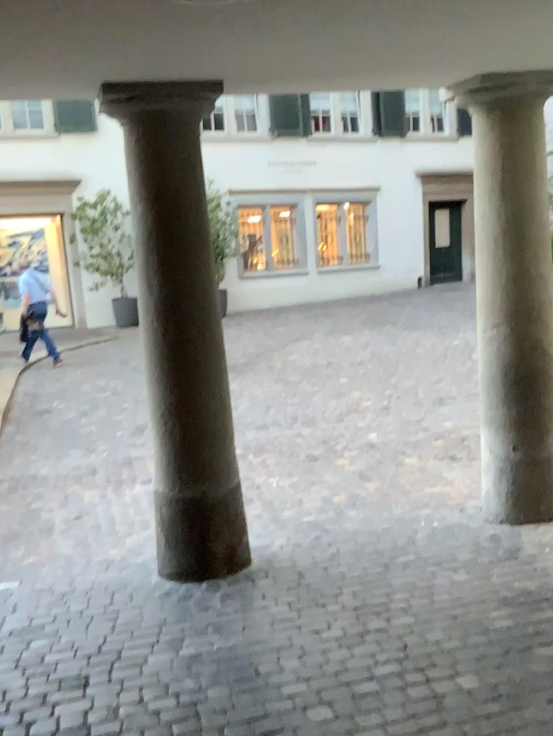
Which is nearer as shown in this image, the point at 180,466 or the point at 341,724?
the point at 341,724

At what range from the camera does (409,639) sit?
332 cm

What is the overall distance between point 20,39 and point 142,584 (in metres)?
2.47

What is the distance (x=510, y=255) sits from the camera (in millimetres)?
4413

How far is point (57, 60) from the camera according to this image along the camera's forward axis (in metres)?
3.09

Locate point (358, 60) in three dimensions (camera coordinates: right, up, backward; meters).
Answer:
(0.30, 1.12, -3.35)

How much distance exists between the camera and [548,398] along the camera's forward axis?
4.52m

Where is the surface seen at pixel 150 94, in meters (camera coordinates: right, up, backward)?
(-0.50, 1.10, -3.73)

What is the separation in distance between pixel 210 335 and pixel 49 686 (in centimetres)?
166

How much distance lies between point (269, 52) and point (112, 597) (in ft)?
8.02

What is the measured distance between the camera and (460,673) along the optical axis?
3009mm

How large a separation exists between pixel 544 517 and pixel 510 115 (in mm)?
1994

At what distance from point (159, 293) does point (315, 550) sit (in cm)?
152

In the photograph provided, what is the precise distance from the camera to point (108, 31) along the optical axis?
276 centimetres

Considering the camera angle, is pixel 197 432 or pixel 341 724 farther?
pixel 197 432

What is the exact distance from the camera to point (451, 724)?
268 cm

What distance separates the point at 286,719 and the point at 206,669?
51 centimetres

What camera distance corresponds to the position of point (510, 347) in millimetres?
4458

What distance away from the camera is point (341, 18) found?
274 centimetres

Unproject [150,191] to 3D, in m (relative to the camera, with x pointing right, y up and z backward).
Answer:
(-0.54, 0.76, -3.97)
